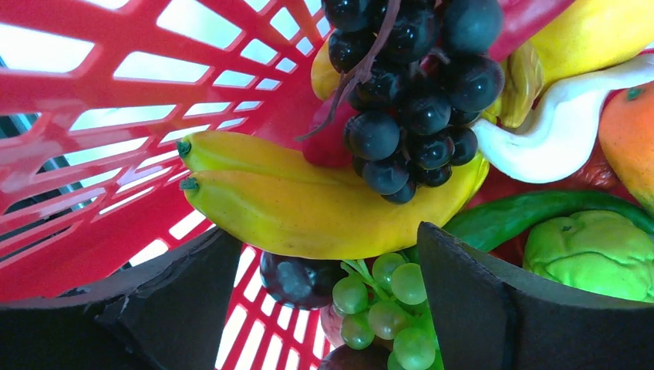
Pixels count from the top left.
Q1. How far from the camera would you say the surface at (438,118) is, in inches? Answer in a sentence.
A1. The depth of the surface at (438,118) is 4.5 inches.

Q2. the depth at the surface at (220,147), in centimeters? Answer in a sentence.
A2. The surface at (220,147) has a depth from the camera of 12.7 centimeters.

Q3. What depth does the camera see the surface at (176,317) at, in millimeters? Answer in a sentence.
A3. The camera sees the surface at (176,317) at a depth of 90 millimeters.

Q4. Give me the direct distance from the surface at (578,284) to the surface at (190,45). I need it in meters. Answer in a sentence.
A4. The surface at (578,284) and the surface at (190,45) sit about 0.197 meters from each other.

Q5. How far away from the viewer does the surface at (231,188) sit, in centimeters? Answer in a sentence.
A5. Seen from the camera, the surface at (231,188) lies at a depth of 11.9 centimeters.

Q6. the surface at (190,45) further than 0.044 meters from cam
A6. yes

